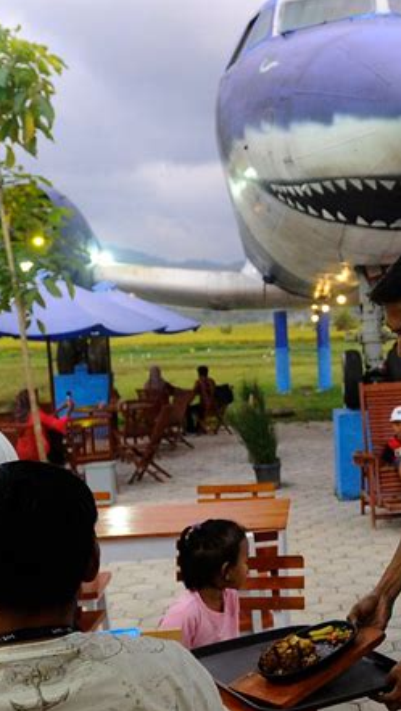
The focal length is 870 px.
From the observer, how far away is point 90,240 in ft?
60.2

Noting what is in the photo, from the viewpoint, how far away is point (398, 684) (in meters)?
1.96

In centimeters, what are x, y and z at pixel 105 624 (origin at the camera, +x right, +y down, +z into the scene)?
(-49, 139, 448)

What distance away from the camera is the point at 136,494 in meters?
11.5

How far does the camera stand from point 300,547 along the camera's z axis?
7826mm

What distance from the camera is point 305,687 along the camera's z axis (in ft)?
6.43

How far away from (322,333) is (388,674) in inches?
960

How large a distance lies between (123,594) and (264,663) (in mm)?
5037

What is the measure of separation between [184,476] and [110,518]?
790cm

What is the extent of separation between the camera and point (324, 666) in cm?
199

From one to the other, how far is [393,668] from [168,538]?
8.05 feet

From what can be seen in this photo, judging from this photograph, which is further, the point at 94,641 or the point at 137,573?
the point at 137,573

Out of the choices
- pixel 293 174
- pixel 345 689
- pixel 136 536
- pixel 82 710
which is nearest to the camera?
pixel 82 710

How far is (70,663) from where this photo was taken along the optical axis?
1285 mm

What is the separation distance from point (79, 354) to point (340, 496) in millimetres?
7903

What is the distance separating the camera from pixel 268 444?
34.4ft

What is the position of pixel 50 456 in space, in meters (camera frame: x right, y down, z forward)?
(-1.37, 0.93, 8.08)

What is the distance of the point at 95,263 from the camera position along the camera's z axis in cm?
1946

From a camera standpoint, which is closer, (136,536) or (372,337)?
(136,536)

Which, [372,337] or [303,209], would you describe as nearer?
[303,209]

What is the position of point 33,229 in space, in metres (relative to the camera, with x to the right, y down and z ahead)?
(-1.46, -1.10, 7.82)

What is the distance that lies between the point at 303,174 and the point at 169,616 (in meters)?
4.71

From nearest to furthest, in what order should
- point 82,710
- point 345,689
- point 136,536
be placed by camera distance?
point 82,710
point 345,689
point 136,536
